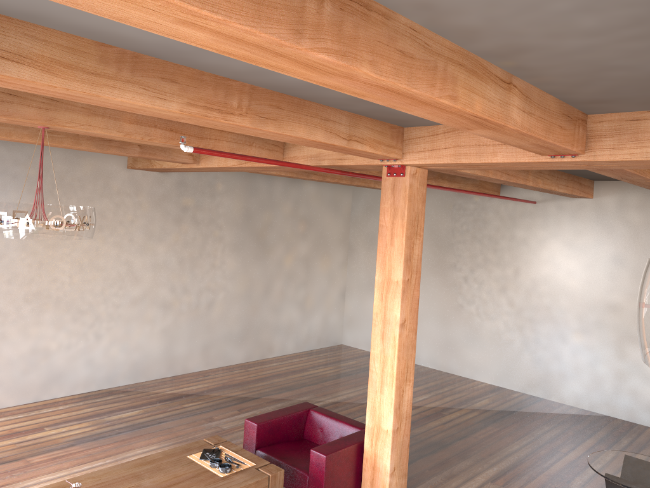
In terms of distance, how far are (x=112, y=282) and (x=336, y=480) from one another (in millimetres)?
4487

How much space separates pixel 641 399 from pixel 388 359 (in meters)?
5.03

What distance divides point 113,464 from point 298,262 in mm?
5410

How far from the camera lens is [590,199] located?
841 cm

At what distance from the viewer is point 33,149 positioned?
6987mm

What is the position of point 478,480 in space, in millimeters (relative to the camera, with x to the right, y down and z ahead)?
(1580, 2694, 5771)

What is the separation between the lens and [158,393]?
7.79 meters

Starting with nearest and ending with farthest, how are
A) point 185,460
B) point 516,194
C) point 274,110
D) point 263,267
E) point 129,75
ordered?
point 129,75 → point 274,110 → point 185,460 → point 516,194 → point 263,267

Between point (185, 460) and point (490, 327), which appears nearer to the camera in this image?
point (185, 460)

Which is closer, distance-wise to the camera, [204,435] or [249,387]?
[204,435]

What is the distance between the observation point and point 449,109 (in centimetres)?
255

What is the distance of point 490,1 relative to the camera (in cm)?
197

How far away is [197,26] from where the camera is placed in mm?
1614

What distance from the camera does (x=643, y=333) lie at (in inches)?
50.3

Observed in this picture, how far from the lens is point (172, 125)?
4767 millimetres

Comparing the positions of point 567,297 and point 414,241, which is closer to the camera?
point 414,241

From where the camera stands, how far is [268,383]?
8.58 metres

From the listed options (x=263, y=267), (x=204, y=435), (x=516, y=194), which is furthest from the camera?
(x=263, y=267)

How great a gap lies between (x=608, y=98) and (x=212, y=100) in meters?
2.30

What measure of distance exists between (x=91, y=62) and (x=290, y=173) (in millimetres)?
5108

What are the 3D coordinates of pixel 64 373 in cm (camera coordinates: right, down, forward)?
(-343, 204, 741)

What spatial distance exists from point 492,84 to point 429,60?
1.86 feet

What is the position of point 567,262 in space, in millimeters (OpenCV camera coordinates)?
(3698, 683, 8588)
